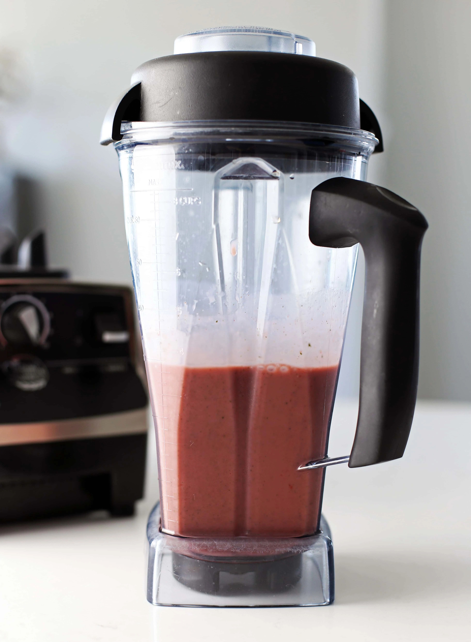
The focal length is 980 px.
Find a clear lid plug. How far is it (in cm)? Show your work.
Position in the image: (244, 41)
Edge pixels: (176, 40), (314, 44)
Size in pixels = √((314 − 176)² + (44 − 40)²) = 138 px
Physical size ≈ 7.8 cm
Distance = focal length × physical size ÷ size in pixels = 980 × 7.8 ÷ 138 = 55.4 cm
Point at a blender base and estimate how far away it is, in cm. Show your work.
Position in the image: (238, 569)
Edge pixels: (148, 567), (333, 572)
Size in pixels = √((333 − 148)² + (572 − 567)²) = 185 px
Physical size ≈ 10.5 cm
Distance = focal length × physical size ÷ size in pixels = 980 × 10.5 ÷ 185 = 55.6 cm
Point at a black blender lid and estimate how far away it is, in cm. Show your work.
Position in the image: (242, 85)
Edge pixels: (110, 108), (356, 83)
Size in pixels = √((356 − 110)² + (108 − 83)²) = 247 px
Physical size ≈ 13.4 cm
Distance = focal length × physical size ÷ size in pixels = 980 × 13.4 ÷ 247 = 53.2 cm
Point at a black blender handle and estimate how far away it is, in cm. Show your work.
Position in the image: (381, 306)
Edge pixels: (366, 183), (394, 458)
Size in pixels = √((394 − 366)² + (458 − 183)²) = 276 px
Physical size ≈ 14.6 cm
Distance = focal length × physical size ÷ size in pixels = 980 × 14.6 ÷ 276 = 51.8 cm
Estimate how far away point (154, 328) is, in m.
0.566
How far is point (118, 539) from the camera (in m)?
0.668
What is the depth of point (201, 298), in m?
0.552
